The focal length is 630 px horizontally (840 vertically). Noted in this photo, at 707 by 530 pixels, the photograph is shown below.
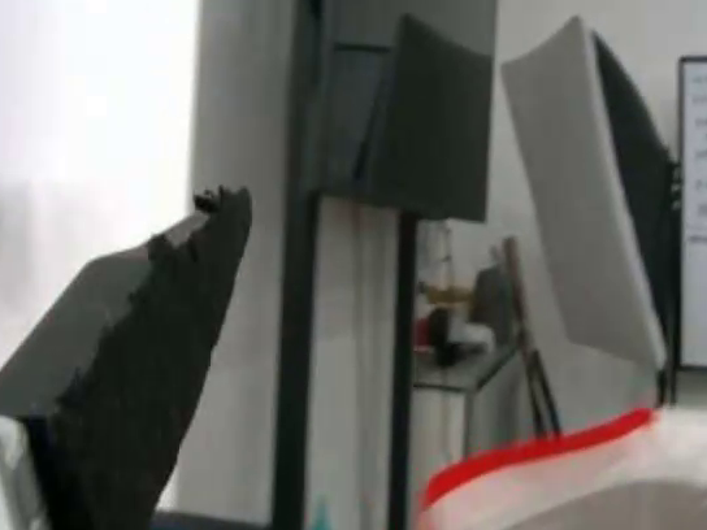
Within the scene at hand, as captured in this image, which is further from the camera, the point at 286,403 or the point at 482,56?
the point at 482,56

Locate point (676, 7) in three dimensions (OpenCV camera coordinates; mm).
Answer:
(1380, -830, 2459)

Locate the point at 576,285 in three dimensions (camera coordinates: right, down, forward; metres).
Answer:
(0.665, 0.046, 1.802)

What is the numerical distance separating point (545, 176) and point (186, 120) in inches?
46.33

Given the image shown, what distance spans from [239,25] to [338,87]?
196 millimetres

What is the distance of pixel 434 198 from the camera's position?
1236mm

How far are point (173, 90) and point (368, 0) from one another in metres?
0.286

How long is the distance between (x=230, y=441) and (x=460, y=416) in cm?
101.9

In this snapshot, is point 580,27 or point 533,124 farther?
point 533,124

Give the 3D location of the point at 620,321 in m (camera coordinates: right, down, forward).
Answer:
(0.734, 0.119, 1.645)

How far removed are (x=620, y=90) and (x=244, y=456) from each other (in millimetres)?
1120

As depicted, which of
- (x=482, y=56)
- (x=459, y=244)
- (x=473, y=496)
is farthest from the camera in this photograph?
(x=459, y=244)

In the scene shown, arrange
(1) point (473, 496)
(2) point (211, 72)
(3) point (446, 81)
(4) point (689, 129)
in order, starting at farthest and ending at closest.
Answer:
(4) point (689, 129)
(3) point (446, 81)
(2) point (211, 72)
(1) point (473, 496)

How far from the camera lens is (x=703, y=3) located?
2.413 metres

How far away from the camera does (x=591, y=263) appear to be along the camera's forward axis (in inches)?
65.84

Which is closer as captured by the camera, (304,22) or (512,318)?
(304,22)

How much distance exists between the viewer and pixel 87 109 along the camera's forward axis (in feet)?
3.096

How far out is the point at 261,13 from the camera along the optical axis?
100.1 centimetres

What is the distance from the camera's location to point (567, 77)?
5.034 feet

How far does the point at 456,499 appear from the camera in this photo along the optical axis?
0.944 feet

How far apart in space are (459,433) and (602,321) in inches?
19.36

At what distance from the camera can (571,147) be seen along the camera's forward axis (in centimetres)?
159.4

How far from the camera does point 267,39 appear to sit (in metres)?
1.015
